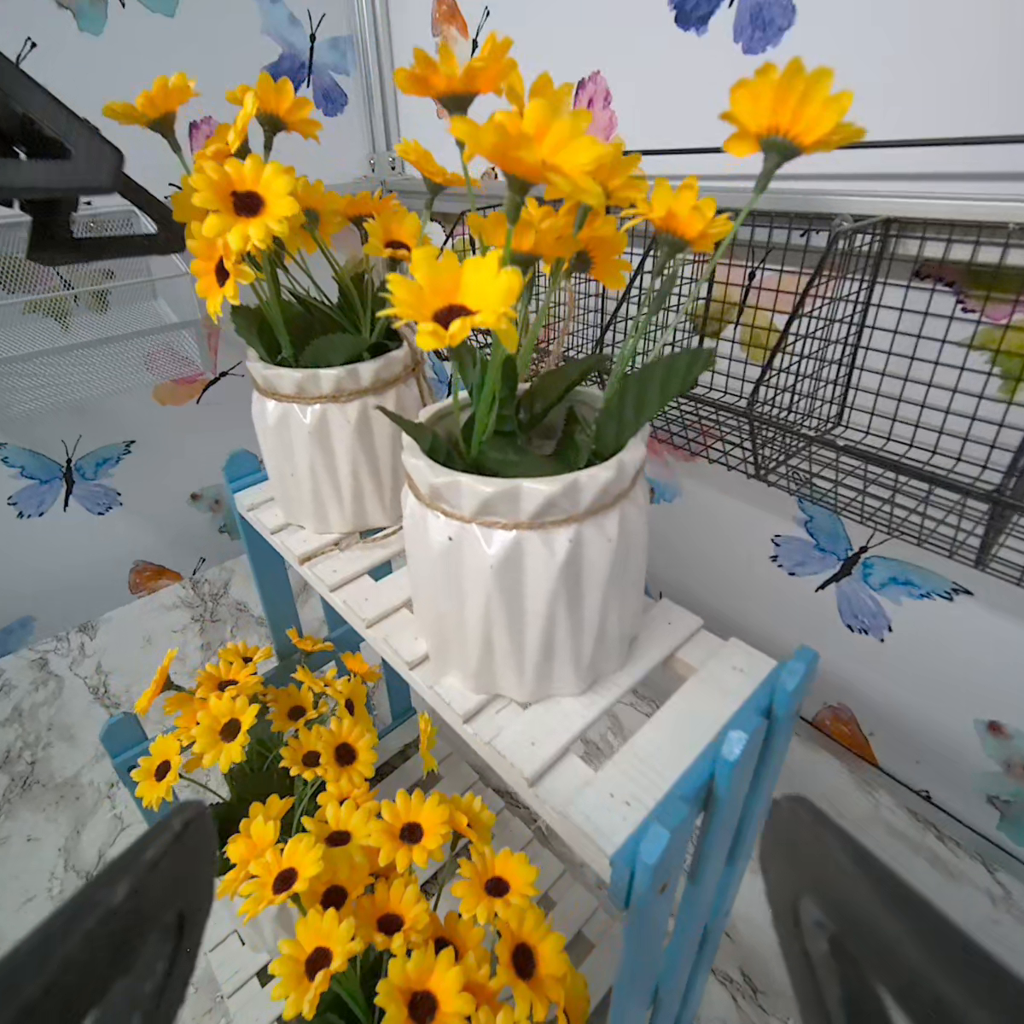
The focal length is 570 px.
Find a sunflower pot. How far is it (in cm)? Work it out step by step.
Location: (331, 450)
Opposite edges: (335, 367), (342, 533)
Span in the image = sqrt((342 - 335)^2 + (533 - 367)^2) = 166 px
Physical span: about 7.8 cm
Distance from the camera = focal length * physical span / span in the image = 570 * 7.8 / 166 = 26.8 cm
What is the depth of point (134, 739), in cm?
34.7
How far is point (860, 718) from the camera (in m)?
0.501
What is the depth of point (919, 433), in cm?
38.7
